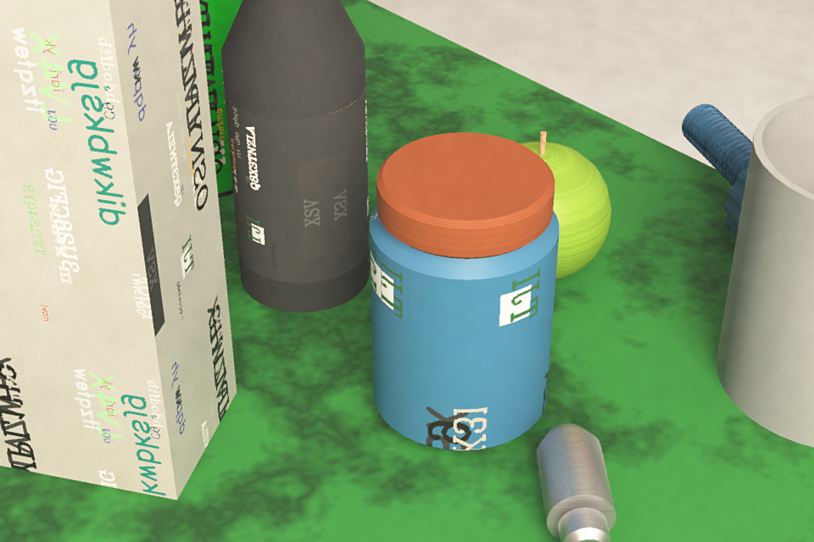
- point-to-point distance the plug near (575, 485)–the spot at (415, 83): 12.8 inches
- point-to-point distance the jar near (462, 290)–the spot at (359, 126): 4.3 inches
- point-to-point distance the spot at (570, 214)–the spot at (101, 211): 8.2 inches
- point-to-point distance the spot at (148, 240)–the spot at (599, 216): 8.2 inches
